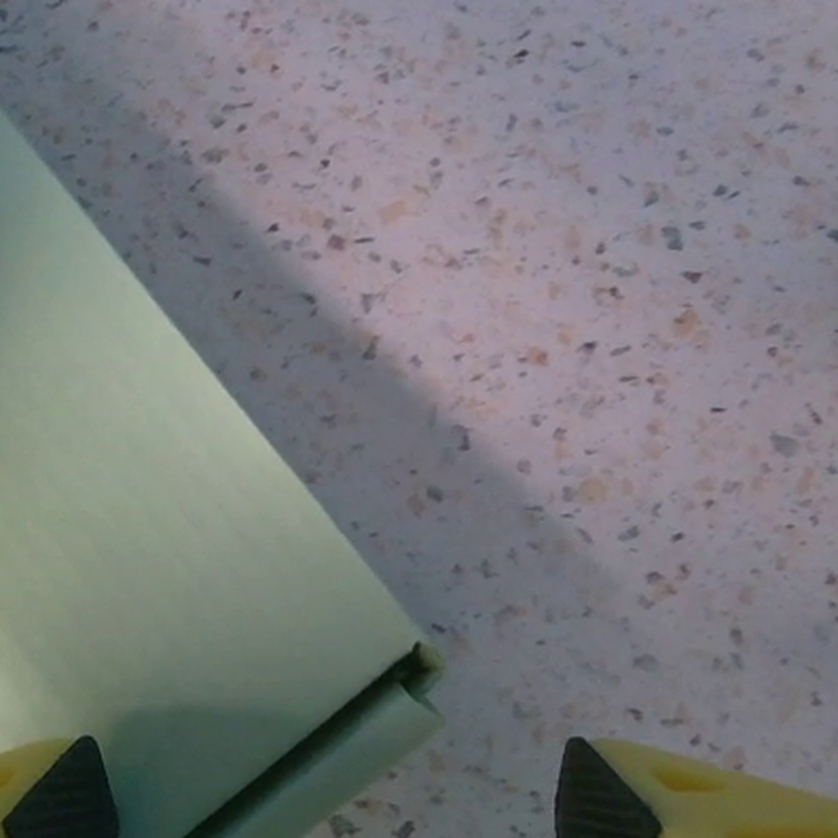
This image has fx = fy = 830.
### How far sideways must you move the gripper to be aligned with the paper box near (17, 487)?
left by 0.039 metres

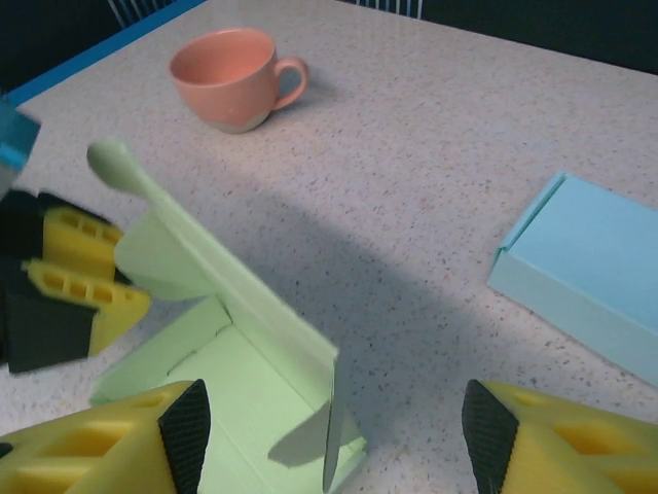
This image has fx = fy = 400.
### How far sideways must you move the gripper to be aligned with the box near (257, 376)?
left by 0.056 metres

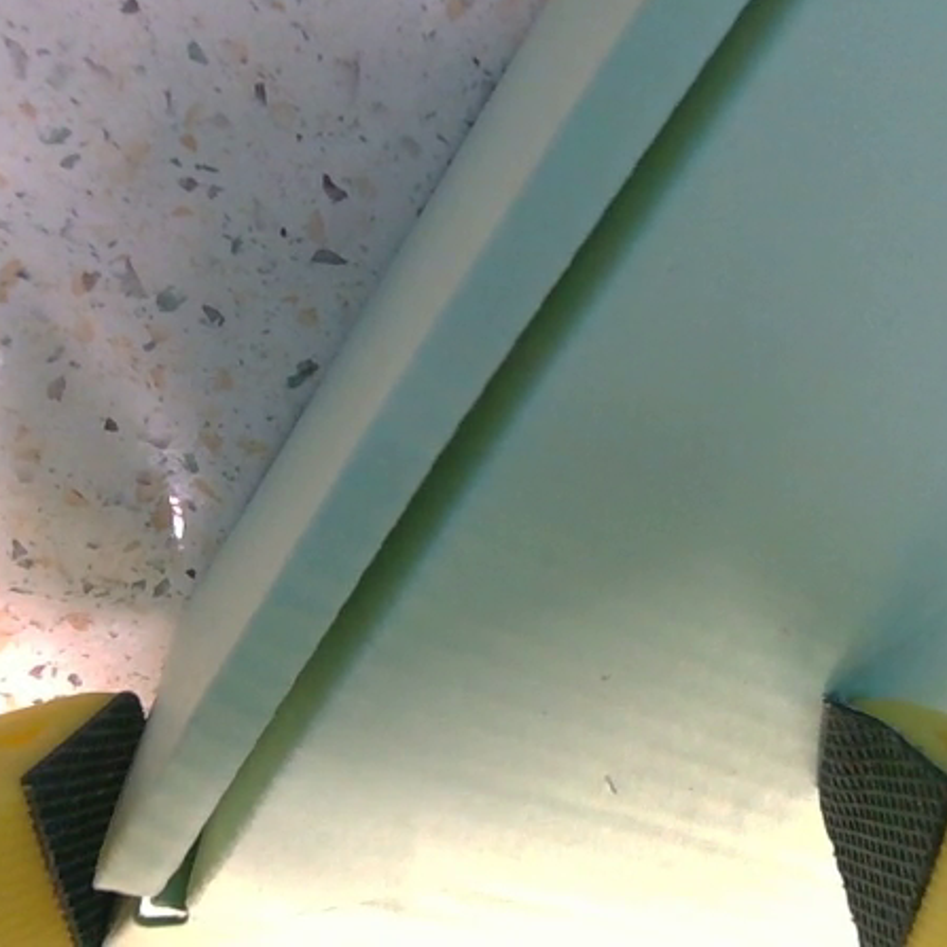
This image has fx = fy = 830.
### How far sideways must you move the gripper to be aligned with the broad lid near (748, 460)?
right by 0.025 metres

